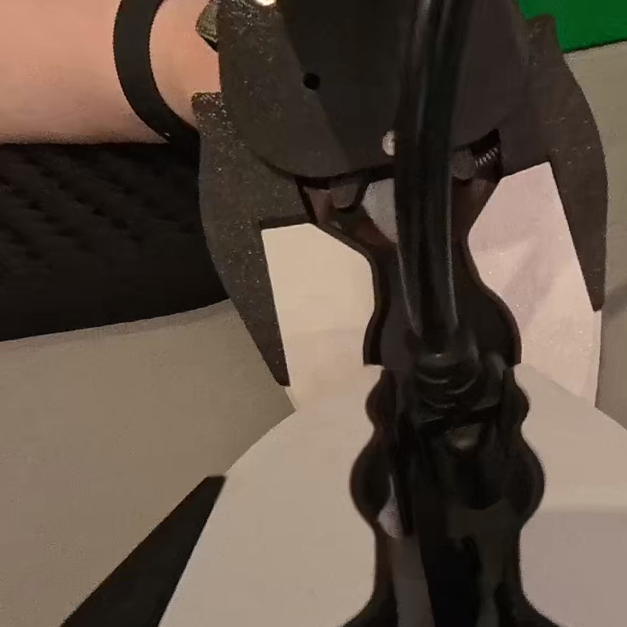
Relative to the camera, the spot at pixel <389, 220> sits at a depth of 174 millimetres.
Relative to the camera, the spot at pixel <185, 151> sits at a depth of 299 millimetres.
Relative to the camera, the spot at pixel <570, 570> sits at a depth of 67 millimetres.
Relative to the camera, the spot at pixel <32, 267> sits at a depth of 271 millimetres.
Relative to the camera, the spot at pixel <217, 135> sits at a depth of 158 millimetres.
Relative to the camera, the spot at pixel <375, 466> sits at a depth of 98 millimetres.
